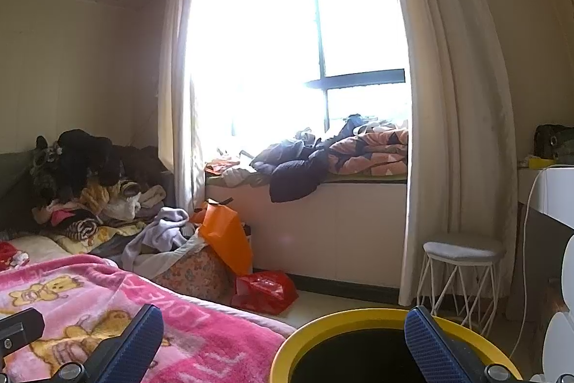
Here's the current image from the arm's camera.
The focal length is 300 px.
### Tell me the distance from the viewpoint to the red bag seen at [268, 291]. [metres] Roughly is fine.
1.53 metres

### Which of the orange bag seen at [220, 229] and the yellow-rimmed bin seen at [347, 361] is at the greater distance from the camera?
the orange bag

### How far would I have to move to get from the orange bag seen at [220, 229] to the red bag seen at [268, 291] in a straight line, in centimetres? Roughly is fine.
42 centimetres

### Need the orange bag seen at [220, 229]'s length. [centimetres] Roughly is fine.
40 centimetres

